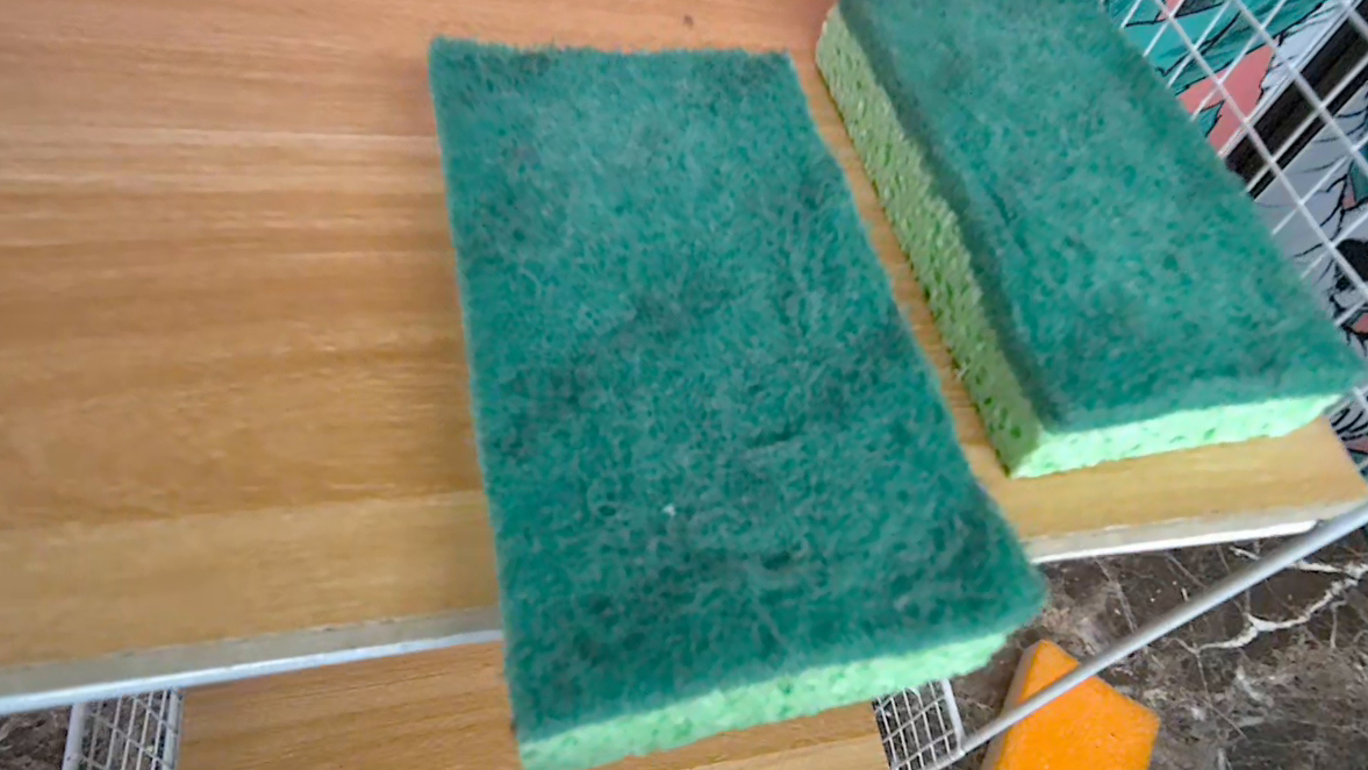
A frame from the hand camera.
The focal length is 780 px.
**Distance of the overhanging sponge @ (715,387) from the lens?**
0.112 m.

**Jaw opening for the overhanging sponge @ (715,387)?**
0.067 m.

